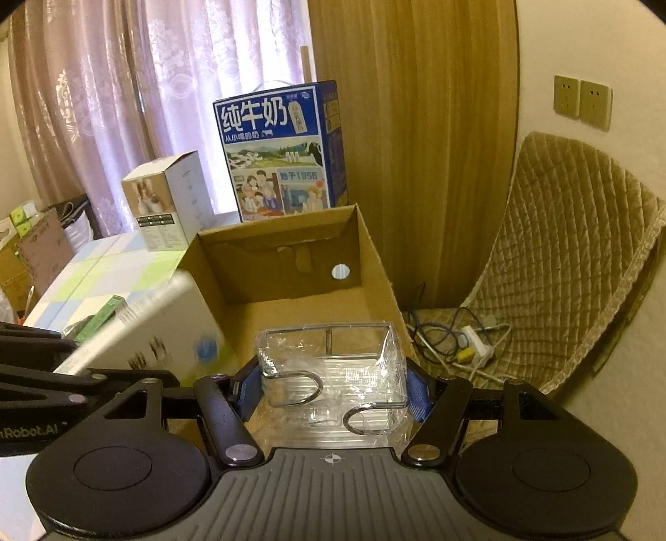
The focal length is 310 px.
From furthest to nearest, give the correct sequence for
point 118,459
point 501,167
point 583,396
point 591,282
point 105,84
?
point 105,84 > point 501,167 > point 583,396 > point 591,282 > point 118,459

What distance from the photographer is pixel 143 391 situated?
7.7cm

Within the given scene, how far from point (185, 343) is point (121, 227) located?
1.82 m

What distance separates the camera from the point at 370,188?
0.73 m

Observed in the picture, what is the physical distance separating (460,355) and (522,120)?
0.62m

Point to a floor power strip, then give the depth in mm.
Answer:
(473, 342), 715 mm

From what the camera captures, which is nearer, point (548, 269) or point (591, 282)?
point (591, 282)

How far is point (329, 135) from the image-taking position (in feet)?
1.64

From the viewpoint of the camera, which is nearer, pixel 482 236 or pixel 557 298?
pixel 557 298

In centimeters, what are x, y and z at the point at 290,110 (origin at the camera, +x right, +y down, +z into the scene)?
(-7.0, -30.4, 47.1)

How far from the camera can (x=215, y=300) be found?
1.339 feet

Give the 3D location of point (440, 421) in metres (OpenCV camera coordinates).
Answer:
(0.027, 0.033, 0.069)

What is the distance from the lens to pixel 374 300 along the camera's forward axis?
0.35 metres

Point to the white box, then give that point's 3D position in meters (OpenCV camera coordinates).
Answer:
[145, 333], at (-0.095, 0.023, 0.138)

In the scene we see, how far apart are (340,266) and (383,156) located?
384 mm

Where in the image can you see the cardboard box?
(374, 266)

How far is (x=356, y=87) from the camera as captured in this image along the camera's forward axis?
0.57 meters

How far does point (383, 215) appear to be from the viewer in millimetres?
773

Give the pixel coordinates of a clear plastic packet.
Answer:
[333, 357]

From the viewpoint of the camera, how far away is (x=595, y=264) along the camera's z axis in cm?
39.5

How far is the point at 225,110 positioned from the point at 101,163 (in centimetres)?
135.1
